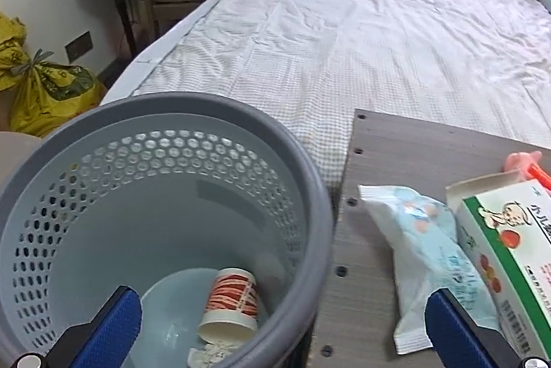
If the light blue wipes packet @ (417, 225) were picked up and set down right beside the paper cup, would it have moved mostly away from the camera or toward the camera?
away from the camera

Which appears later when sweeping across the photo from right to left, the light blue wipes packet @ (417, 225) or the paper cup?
the paper cup

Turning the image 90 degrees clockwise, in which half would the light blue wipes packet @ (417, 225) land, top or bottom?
bottom

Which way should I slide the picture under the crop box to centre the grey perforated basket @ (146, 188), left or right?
right

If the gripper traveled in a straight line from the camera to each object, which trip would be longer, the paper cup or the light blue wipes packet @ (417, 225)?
the paper cup

